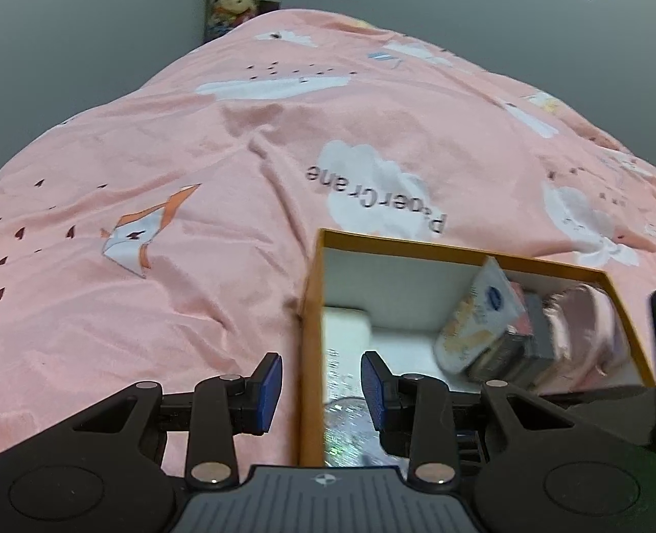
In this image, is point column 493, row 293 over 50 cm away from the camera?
No
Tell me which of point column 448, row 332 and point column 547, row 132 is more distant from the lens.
It would be point column 547, row 132.
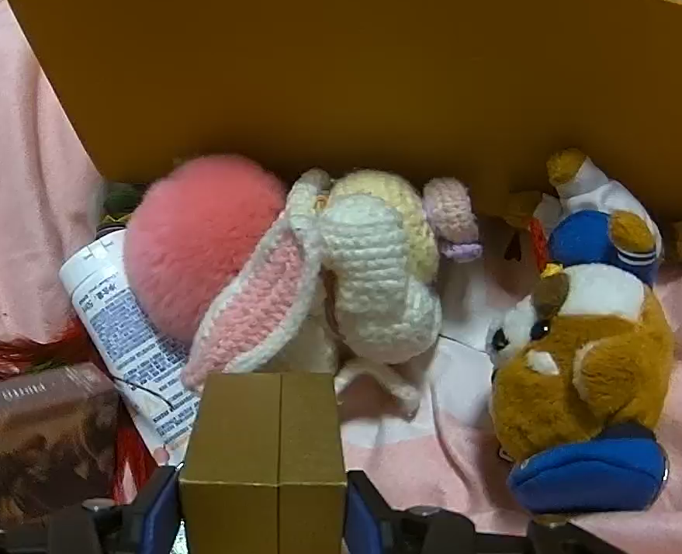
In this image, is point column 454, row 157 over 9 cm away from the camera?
Yes
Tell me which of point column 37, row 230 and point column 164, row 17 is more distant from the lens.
It would be point column 37, row 230.
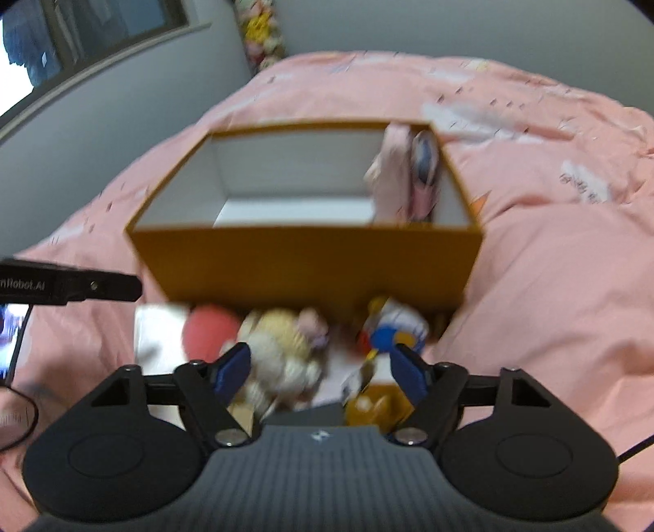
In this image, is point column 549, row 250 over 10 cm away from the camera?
Yes
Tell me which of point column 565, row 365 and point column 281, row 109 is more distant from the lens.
It would be point column 281, row 109.
